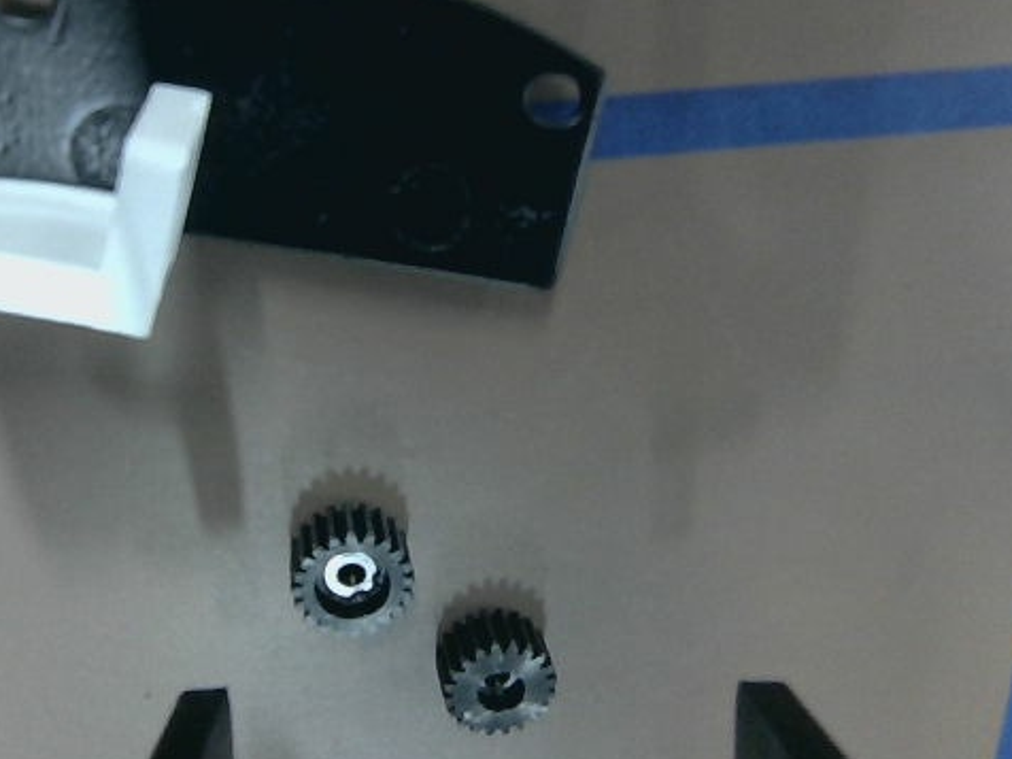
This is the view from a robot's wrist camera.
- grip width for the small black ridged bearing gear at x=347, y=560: 2.3 cm
